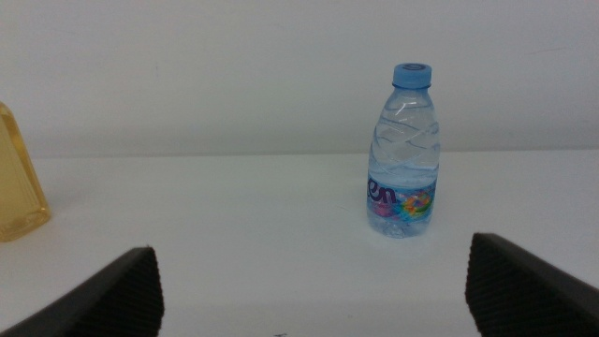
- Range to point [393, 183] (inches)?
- 14.9 in
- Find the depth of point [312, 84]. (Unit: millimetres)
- 618 mm
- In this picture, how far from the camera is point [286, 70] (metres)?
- 0.608 m
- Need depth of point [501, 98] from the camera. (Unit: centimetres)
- 62.6 cm
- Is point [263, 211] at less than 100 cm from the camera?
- yes
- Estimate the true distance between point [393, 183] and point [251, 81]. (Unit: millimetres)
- 312 mm
